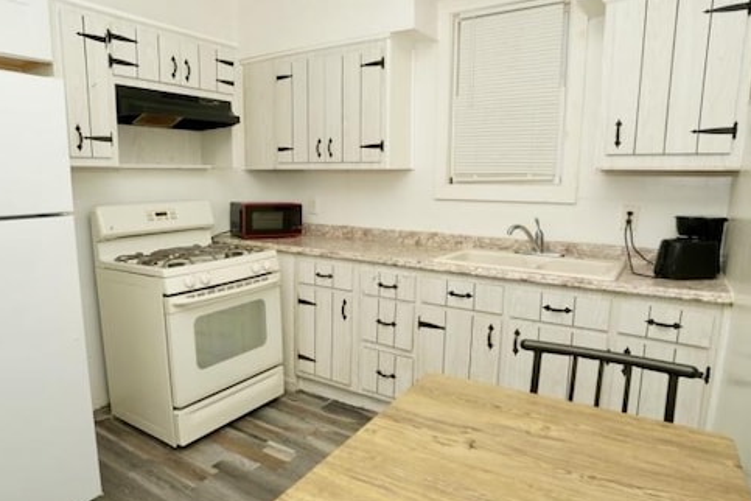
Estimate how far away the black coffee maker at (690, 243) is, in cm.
206.2
